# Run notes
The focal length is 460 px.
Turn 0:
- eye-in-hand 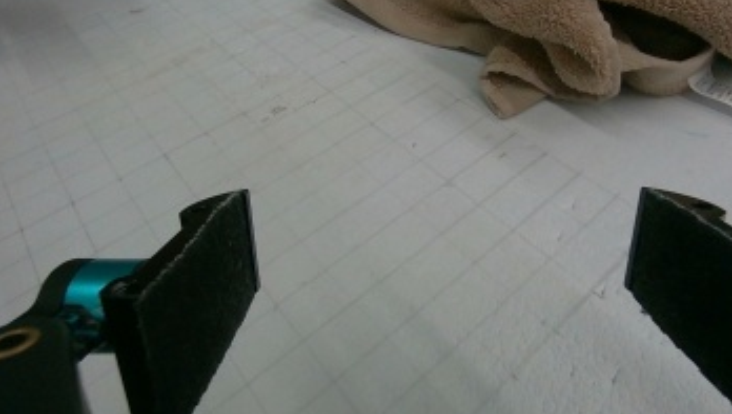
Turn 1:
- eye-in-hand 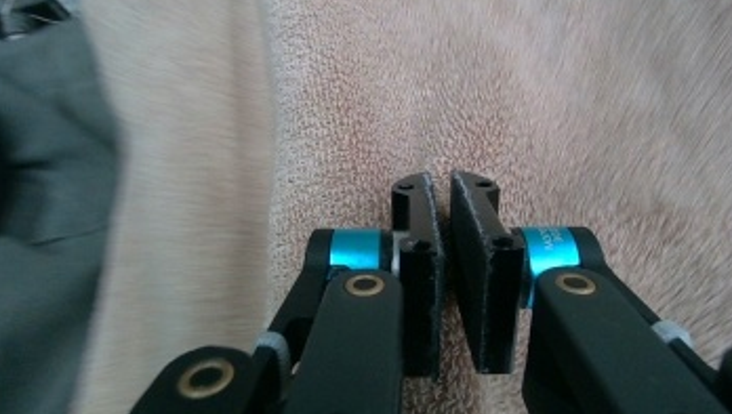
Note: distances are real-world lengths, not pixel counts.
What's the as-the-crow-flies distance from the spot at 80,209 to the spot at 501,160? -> That's roughly 22.9 cm.
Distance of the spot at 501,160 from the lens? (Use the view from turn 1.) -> Maybe 13.5 cm.
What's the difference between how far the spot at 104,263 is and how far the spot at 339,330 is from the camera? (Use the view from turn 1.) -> 17.8 cm.
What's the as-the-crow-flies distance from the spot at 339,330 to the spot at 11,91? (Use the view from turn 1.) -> Estimated: 31.5 cm.
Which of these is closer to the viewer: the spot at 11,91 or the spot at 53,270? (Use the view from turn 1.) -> That would be the spot at 53,270.
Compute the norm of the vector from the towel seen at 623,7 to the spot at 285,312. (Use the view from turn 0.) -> They're about 20.8 cm apart.
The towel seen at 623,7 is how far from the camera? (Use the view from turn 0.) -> Approximately 20.9 cm.
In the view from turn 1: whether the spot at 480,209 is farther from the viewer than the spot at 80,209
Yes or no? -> No.
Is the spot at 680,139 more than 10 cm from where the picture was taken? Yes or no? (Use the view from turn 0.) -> Yes.
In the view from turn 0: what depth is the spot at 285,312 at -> It's roughly 17.6 cm from the lens.
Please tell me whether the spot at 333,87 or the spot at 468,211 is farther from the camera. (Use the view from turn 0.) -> The spot at 333,87 is deeper.
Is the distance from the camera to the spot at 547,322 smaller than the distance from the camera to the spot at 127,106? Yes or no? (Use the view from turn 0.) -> Yes.
